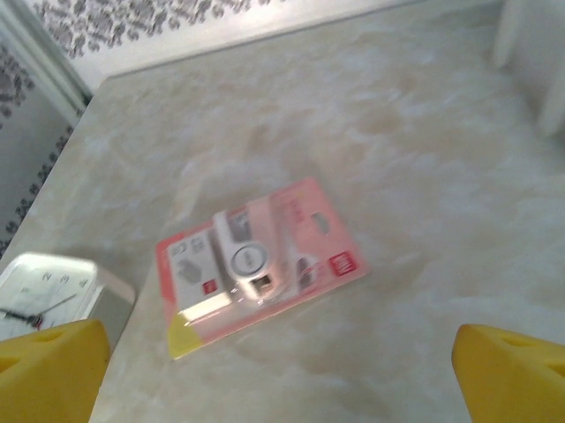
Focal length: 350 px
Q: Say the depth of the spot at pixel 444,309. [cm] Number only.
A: 19.3
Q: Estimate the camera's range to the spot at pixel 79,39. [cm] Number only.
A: 45.6
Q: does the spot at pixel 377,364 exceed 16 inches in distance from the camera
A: no
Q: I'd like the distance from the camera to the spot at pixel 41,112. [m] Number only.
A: 0.463
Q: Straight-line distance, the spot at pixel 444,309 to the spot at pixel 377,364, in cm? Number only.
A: 4.9
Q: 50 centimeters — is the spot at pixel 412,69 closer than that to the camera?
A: yes
